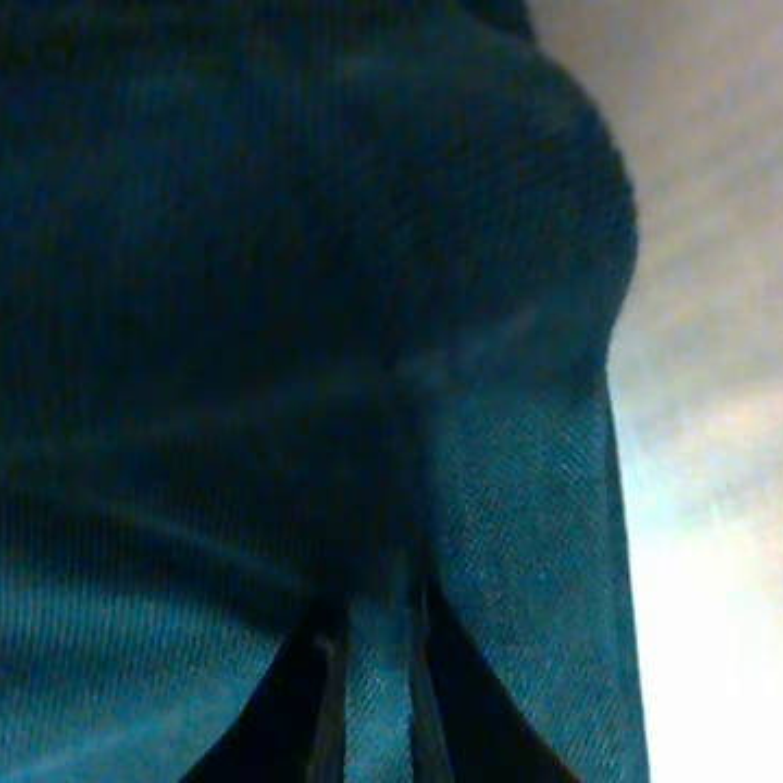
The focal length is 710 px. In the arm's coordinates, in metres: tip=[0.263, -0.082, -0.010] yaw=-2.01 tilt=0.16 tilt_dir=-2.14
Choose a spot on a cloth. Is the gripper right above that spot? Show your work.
Cloth: at (157, 268)
Spot straight below the gripper: (368, 635)
Gap right in the image ≈ -0.022 m
Gap up in the image ≈ 0.050 m
Image right, in the arm's axes = (cos(yaw), sin(yaw)) = (cos(-2.01), sin(-2.01)) = (-0.425, -0.905)
Image up, in the arm's axes = (-sin(yaw), cos(yaw)) = (0.905, -0.425)
Move = gap right × image right + gap up × image up = -0.022 × (-0.425, -0.905) + 0.050 × (0.905, -0.425) = (0.055, -0.001) m
Goal = tip + move = (0.263, -0.082) + (0.055, -0.001) = (0.318, -0.083) m
Distance to move = √(0.055² + (-0.001)²) = 0.055 m
Lined up (within 0.02 m)? 0.055 ≥ 0.02, so no
